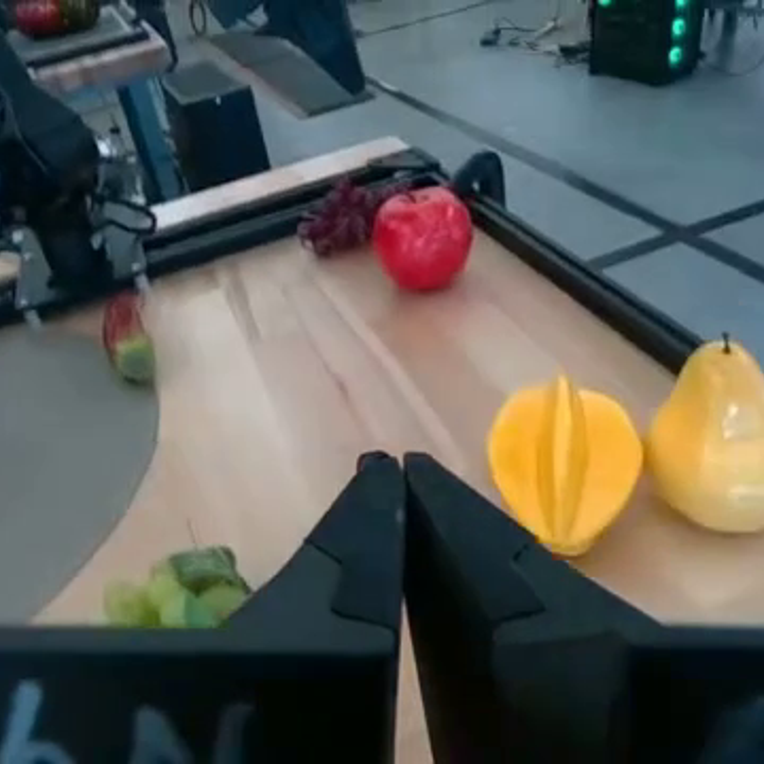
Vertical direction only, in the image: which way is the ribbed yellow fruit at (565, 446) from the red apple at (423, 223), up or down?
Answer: down
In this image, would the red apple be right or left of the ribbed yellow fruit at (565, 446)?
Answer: left
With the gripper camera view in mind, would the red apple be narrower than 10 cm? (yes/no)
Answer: yes
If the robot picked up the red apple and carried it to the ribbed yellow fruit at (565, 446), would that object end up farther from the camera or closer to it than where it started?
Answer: closer
